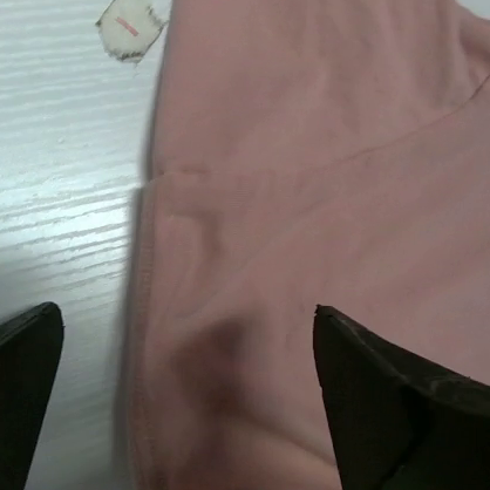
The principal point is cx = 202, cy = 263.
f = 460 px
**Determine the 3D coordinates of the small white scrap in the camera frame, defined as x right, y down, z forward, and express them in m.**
(-0.027, -0.089, 0.171)

